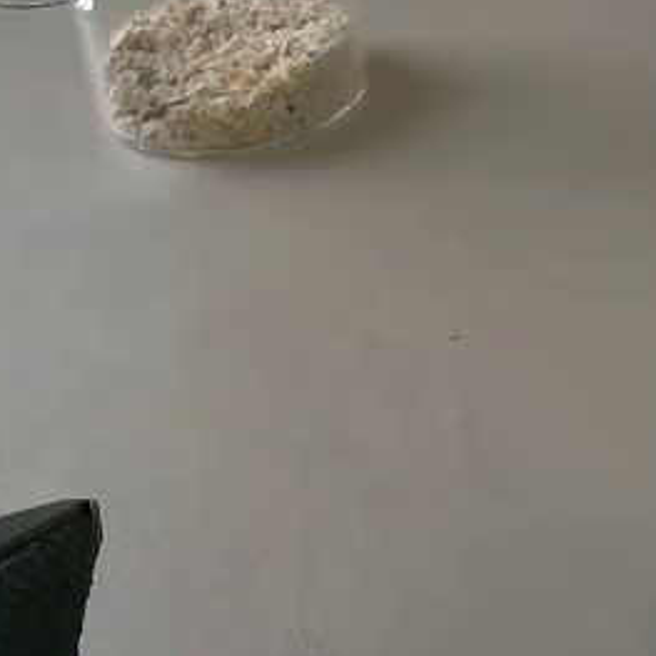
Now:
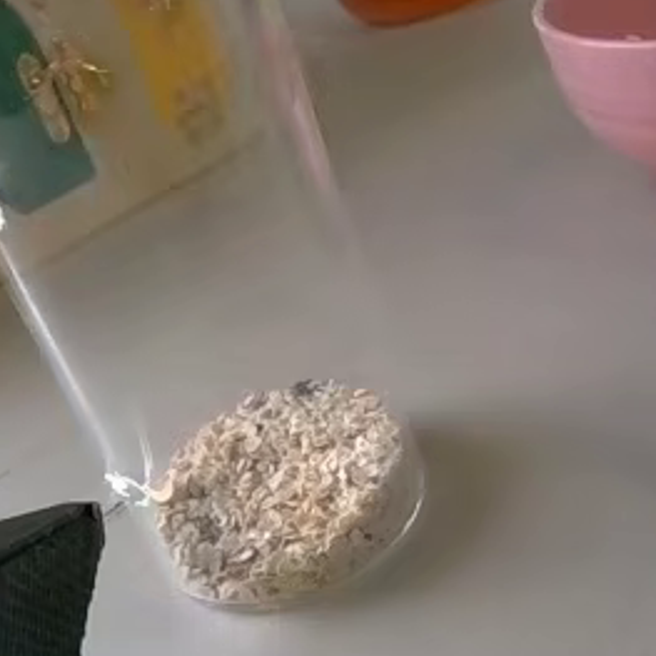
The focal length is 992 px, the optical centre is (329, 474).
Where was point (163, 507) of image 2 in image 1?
[110, 50]
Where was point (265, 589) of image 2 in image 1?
[183, 132]
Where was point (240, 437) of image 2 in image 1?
[202, 7]
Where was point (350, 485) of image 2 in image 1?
[287, 55]
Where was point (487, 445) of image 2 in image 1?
[433, 76]
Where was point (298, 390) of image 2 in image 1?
out of view
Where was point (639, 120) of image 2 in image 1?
out of view
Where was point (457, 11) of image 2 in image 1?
out of view
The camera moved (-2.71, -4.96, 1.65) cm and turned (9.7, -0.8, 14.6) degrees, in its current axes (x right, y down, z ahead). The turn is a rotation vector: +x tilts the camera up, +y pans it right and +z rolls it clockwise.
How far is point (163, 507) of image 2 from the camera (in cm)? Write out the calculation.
In image 1: (110, 50)
Lens distortion: small
With the camera's turn undone = (110, 50) rotated by (-9.7, 0.8, -14.6) degrees = (61, 298)
Shift in y = 298 - 507 = -209 px
Pixels from centre = 298 - 474 = -176 px
Depth = (focal length * move down - pixels from centre * move ahead) / shift = (992 * (-4.96) - (-176) * 1.65) / (-209) = (-4920.32 - (-290.4)) / (-209) = -4629.92 / (-209) = 22.2 cm
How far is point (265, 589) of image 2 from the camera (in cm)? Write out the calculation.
In image 1: (183, 132)
Lens distortion: small
With the camera's turn undone = (183, 132) rotated by (-9.7, 0.8, -14.6) degrees = (145, 353)
Shift in y = 353 - 589 = -236 px
Pixels from centre = 353 - 474 = -121 px
Depth = (focal length * move down - pixels from centre * move ahead) / shift = (992 * (-4.96) - (-121) * 1.65) / (-236) = (-4920.32 - (-199.65)) / (-236) = -4720.67 / (-236) = 20.0 cm
